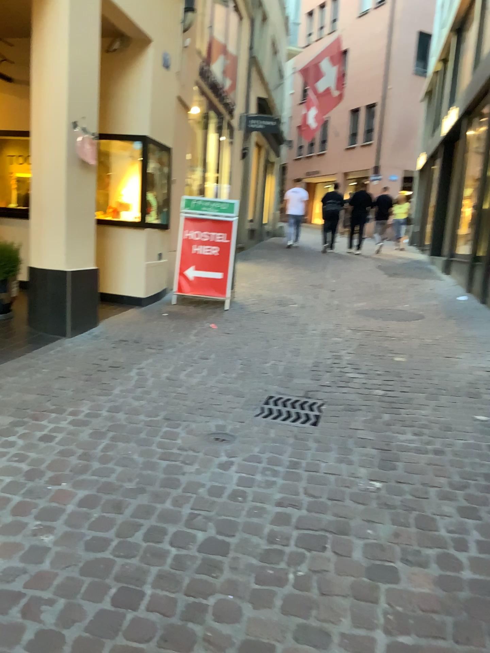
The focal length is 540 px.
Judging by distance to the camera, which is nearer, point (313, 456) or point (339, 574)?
point (339, 574)

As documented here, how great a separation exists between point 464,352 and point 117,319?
302 centimetres

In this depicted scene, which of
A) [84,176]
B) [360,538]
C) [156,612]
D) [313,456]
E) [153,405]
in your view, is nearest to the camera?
[156,612]

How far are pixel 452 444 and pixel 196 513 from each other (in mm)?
1410

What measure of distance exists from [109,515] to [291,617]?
0.78 m

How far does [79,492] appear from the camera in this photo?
7.04 ft

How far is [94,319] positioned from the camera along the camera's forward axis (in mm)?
4695

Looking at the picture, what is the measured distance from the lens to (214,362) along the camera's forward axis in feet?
13.1

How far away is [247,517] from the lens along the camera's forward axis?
2.08 metres

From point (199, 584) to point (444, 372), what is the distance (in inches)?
110

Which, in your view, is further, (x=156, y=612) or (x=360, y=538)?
(x=360, y=538)

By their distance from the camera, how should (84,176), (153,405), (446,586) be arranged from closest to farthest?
(446,586) < (153,405) < (84,176)

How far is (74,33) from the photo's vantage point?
404cm

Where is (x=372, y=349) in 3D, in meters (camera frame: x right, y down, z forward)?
(1.06, 0.25, 4.50)

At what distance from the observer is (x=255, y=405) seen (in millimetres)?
3242

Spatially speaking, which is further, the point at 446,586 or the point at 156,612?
the point at 446,586

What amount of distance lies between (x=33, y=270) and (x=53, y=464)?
94.4 inches

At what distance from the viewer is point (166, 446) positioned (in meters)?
2.61

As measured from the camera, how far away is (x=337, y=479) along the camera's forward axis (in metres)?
2.39

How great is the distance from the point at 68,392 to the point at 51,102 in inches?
90.3

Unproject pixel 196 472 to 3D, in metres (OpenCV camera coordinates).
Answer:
(-0.21, 0.67, 2.40)

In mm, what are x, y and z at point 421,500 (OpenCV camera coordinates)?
(726, 741, 2232)

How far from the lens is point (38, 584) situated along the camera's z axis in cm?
165
